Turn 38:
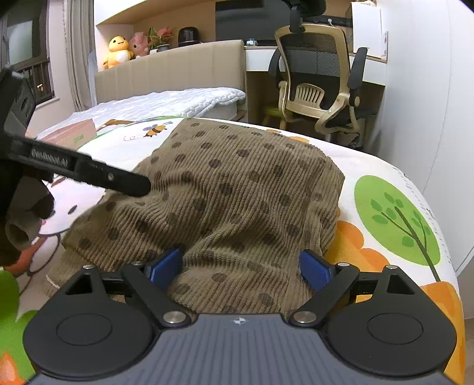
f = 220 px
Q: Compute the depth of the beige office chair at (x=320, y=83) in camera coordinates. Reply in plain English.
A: The depth of the beige office chair at (x=320, y=83) is 42.0 inches.
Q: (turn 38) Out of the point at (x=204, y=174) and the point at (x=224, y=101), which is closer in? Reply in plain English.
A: The point at (x=204, y=174) and the point at (x=224, y=101) differ in depth, and the closer of them is the point at (x=204, y=174).
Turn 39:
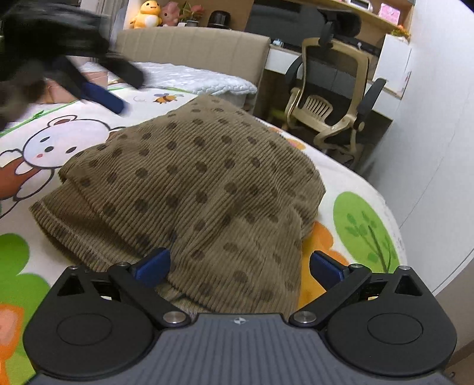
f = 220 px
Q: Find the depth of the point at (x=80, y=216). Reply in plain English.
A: The z-distance from the camera to the point at (x=80, y=216) is 4.9 inches.
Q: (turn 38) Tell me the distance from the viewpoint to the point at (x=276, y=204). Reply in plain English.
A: From where the picture was taken, the point at (x=276, y=204) is about 5.8 inches away.
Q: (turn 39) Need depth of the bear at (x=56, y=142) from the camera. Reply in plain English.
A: Seen from the camera, the bear at (x=56, y=142) lies at a depth of 9.8 inches.
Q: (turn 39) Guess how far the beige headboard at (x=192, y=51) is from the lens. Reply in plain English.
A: The image puts the beige headboard at (x=192, y=51) at a depth of 51.4 inches.
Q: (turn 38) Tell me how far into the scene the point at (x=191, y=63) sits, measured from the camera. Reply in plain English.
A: The camera is separated from the point at (x=191, y=63) by 50.6 inches.
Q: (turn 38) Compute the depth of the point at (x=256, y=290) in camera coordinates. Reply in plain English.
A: From the lens, the point at (x=256, y=290) is about 4.6 inches away.
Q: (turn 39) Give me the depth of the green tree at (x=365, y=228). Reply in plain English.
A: The depth of the green tree at (x=365, y=228) is 10.2 inches.
